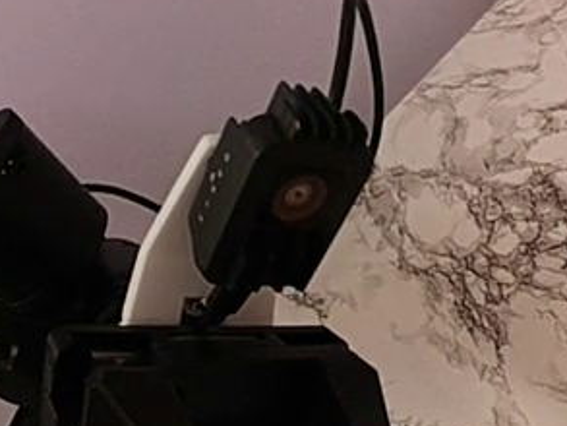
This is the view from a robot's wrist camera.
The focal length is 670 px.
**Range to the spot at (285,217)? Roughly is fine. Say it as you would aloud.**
Seven inches.

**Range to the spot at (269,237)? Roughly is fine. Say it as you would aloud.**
Seven inches.

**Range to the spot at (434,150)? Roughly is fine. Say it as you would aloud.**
Twenty-five inches.

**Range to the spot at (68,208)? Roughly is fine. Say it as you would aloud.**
Nine inches.

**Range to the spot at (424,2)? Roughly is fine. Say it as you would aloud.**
Thirty-two inches.

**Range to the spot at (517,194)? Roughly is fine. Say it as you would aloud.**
Twenty inches.

